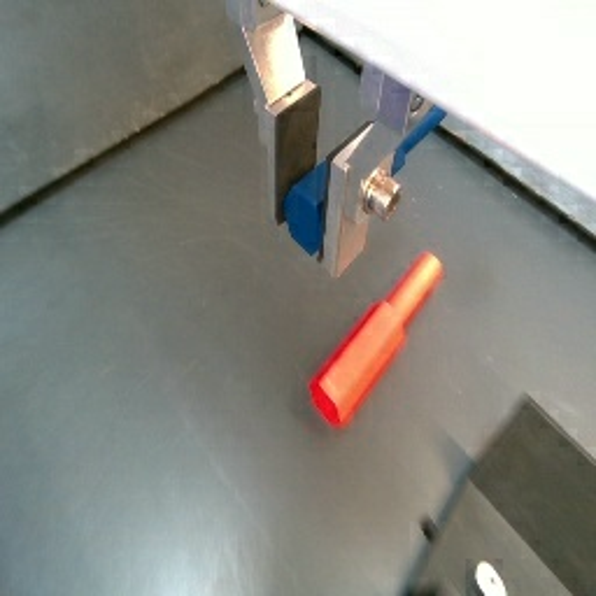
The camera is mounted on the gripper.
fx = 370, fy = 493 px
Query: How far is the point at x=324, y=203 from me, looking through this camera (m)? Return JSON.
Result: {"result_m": 0.139}
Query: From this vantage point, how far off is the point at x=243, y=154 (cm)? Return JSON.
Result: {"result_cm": 27.4}
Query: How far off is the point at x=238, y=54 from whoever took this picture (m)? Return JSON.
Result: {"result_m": 0.310}
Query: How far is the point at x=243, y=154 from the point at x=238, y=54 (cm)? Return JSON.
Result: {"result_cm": 8.4}
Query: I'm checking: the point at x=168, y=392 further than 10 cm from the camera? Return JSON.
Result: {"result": true}
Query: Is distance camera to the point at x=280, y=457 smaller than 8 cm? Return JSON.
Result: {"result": false}
